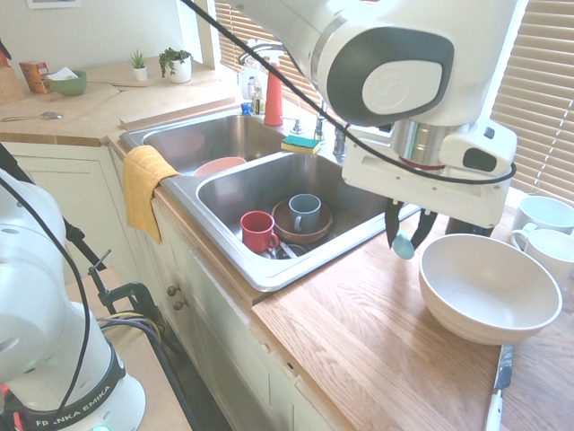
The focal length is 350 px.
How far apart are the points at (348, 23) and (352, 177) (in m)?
0.218
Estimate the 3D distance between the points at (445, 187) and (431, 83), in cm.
15.0
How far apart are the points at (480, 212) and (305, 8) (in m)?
0.292
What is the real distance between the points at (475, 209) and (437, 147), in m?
0.098
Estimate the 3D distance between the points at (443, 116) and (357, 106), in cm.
10.1
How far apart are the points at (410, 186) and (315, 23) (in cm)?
21.7
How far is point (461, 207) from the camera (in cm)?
41.6
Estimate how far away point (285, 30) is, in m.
0.369
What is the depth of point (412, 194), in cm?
44.3
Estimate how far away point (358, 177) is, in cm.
47.4
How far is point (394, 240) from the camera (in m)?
0.515
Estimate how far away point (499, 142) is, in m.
0.357
